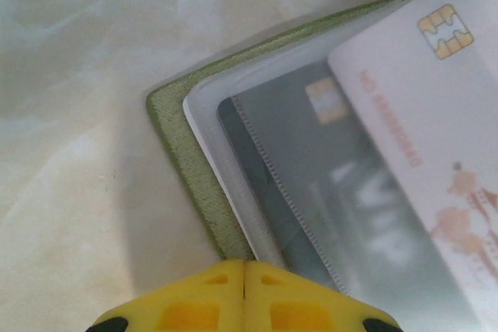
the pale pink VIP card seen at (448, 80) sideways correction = 0.044 m right
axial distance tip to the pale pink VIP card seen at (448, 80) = 0.010 m
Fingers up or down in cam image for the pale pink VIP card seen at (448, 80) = up
